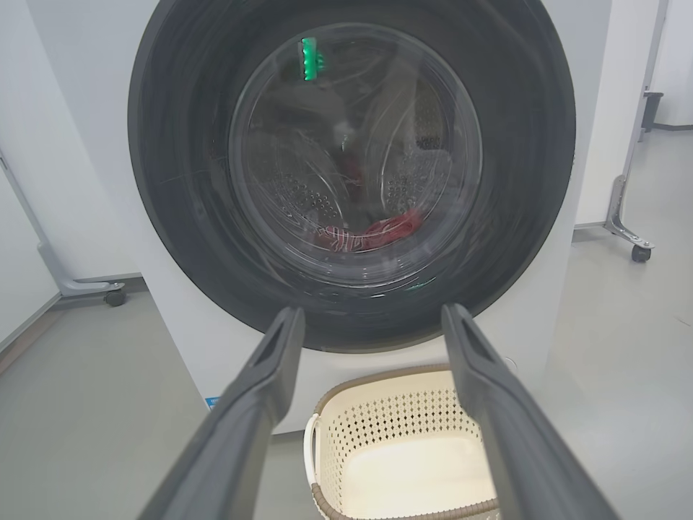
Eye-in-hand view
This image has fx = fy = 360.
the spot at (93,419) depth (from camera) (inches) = 27.2
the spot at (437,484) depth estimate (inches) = 20.4
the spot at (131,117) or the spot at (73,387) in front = spot at (131,117)
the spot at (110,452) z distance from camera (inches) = 24.5
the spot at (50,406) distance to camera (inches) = 28.7
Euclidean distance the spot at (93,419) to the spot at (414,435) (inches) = 23.8
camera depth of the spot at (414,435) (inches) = 22.1
